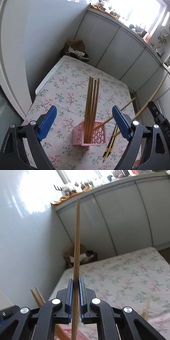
So how far is the surface at <114, 271> from the surface at <137, 292>? Answer in a sentence.
Answer: A string stretched from the surface at <114, 271> to the surface at <137, 292> would measure 17.2 cm.
How far from the camera would you say the surface at <137, 292> is? Answer in a sentence.
Answer: Seen from the camera, the surface at <137, 292> lies at a depth of 31.5 cm.
Is the surface at <25, 202> further back in the scene than the surface at <91, 224>? Return a boolean.
Answer: false
how far is the surface at <91, 224> from the surface at <151, 317> in real life
Answer in a sentence.
Answer: As the crow flies, the surface at <151, 317> to the surface at <91, 224> is 85.1 cm.
Tell me the distance between the surface at <21, 232> and the surface at <116, 174>. Answer in a sentence.
Answer: The distance separating the surface at <21, 232> and the surface at <116, 174> is roughly 132.4 cm.
Compared with the surface at <151, 317>, is the surface at <21, 232> closer to the camera? Return a boolean.
Answer: false
I want to know how far the surface at <114, 271> is from the camera. Answer in a sentence.
Answer: The range from the camera to the surface at <114, 271> is 47.0 cm.
